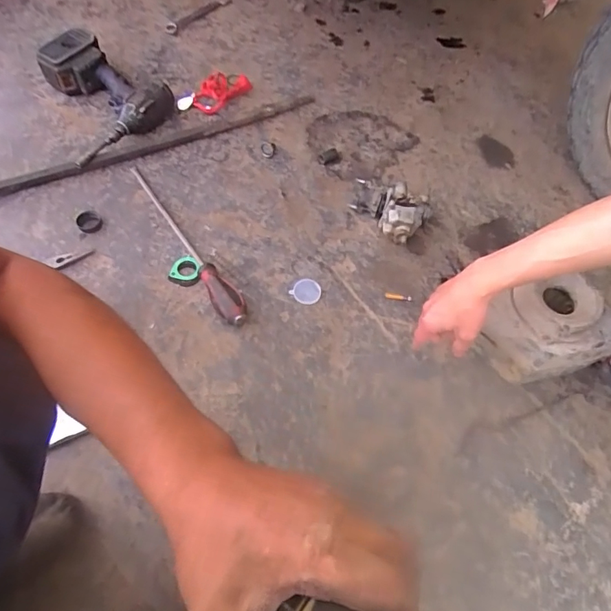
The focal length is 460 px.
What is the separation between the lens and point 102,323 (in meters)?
0.349

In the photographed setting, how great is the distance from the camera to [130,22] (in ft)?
3.605

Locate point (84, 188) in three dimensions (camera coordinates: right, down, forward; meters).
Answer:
(-0.407, -0.215, 0.855)

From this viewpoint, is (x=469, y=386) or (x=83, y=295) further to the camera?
(x=469, y=386)

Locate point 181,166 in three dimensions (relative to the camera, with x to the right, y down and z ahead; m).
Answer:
(-0.241, -0.270, 0.902)

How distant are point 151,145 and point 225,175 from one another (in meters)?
0.164

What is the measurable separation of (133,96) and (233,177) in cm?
24.8

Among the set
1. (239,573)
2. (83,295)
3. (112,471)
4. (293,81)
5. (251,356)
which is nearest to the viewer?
(239,573)

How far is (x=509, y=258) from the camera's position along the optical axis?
0.536 metres

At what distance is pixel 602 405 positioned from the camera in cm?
71.2

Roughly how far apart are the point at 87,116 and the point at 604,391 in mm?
1069

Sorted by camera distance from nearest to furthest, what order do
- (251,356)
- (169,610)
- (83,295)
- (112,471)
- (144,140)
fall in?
(83,295), (169,610), (112,471), (251,356), (144,140)

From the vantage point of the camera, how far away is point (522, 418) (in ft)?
2.300

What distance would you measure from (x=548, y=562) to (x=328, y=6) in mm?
1288

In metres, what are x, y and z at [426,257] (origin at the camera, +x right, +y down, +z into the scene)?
(0.216, -0.086, 0.828)

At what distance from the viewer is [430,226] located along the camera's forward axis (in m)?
0.863

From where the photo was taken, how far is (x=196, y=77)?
3.317 feet

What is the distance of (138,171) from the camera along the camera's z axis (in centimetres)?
88.3

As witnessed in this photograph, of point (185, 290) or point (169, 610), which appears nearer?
point (169, 610)

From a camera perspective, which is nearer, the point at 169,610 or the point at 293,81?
the point at 169,610

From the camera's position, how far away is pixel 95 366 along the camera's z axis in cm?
31.4

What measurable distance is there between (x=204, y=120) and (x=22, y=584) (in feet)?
2.721

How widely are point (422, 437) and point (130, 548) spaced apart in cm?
42.2
